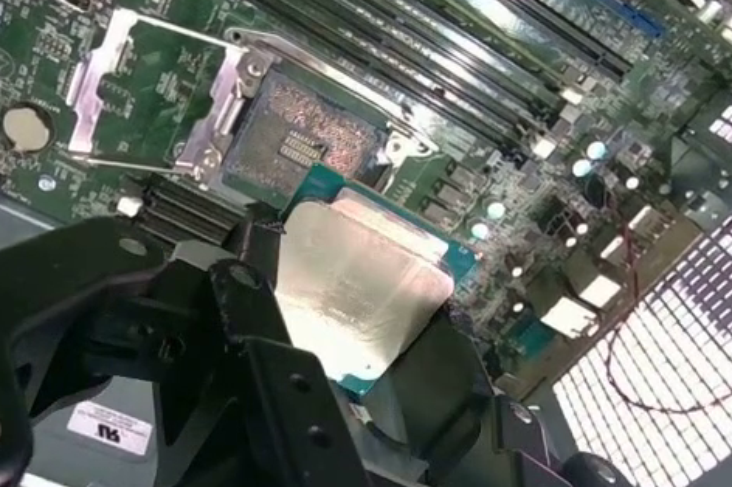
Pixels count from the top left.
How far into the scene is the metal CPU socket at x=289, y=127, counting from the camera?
26.9 centimeters.

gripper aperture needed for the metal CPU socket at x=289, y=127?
5.7 centimeters.

